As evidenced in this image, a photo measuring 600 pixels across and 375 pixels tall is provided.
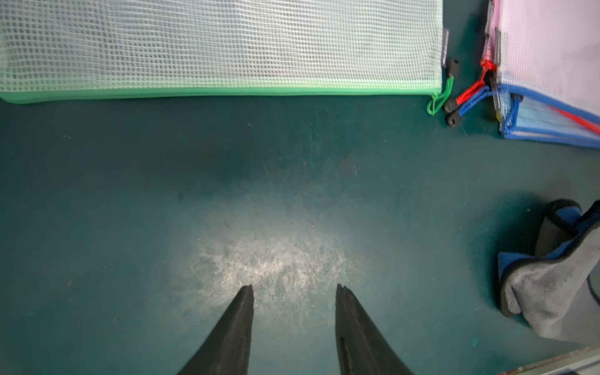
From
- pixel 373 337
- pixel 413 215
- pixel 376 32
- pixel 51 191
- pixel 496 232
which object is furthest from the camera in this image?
pixel 496 232

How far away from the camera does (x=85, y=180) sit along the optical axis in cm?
13.2

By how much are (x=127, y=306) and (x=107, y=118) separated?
0.122 metres

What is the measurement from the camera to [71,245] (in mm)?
134

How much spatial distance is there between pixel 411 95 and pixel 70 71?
24.8 cm

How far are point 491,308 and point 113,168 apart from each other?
0.396 m

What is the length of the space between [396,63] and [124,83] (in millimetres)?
209

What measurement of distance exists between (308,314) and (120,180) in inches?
7.00

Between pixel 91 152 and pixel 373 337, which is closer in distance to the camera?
pixel 373 337

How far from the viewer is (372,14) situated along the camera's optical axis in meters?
0.173

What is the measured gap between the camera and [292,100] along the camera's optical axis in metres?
0.163

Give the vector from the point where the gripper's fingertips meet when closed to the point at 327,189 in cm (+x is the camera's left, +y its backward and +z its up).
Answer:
(-2.6, -8.8, 4.6)

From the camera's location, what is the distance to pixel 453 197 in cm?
22.1

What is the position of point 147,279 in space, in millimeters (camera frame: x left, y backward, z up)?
(108, -150, -65)

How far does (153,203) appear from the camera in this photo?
0.146 m

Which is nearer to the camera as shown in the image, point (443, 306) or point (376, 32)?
point (376, 32)

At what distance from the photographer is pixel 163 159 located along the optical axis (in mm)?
144

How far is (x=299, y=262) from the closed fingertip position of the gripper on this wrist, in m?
0.088

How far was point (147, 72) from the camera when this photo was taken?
13.4cm

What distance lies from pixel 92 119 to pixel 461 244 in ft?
1.106

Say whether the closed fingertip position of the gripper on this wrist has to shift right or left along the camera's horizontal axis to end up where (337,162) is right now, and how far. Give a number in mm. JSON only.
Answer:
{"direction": "right", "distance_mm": 34}

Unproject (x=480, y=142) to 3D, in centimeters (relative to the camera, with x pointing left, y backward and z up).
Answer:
(-19.2, -22.0, 4.1)

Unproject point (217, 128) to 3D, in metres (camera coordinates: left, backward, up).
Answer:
(0.058, -0.151, 0.037)

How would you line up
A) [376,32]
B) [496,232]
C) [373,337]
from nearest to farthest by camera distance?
[373,337]
[376,32]
[496,232]

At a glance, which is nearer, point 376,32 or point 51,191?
point 51,191

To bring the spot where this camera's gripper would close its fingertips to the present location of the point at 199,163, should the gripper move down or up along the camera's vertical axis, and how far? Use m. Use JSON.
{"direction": "up", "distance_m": 0.064}

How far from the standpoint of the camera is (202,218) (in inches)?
6.19
